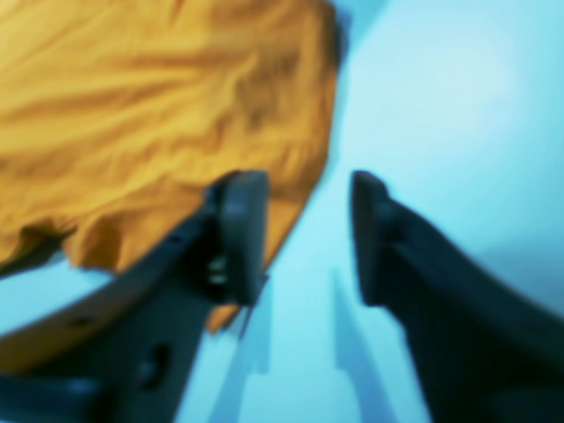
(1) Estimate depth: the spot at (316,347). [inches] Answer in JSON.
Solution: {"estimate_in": 6.9}
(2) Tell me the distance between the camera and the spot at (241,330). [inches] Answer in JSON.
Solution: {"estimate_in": 7.5}
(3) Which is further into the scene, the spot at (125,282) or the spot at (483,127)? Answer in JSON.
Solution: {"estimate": "spot at (483,127)"}
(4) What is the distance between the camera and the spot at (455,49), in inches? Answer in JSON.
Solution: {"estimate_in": 6.5}
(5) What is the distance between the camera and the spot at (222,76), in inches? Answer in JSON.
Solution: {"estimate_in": 8.1}
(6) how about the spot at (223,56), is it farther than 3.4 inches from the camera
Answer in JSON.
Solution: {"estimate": true}
